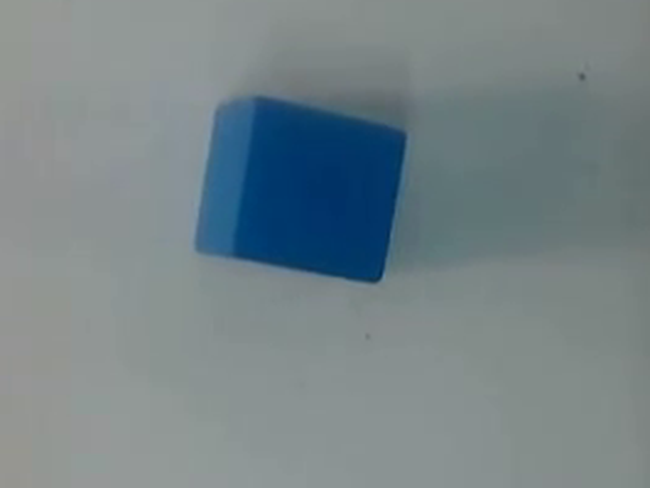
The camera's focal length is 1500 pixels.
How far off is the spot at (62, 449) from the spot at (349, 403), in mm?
57 millimeters
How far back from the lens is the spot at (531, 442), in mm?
313 millimeters
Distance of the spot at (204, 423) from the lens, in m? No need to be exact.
0.29 meters
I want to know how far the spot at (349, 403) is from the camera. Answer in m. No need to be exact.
0.30 meters
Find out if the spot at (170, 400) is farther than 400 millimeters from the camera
no
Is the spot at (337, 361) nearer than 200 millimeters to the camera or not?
no
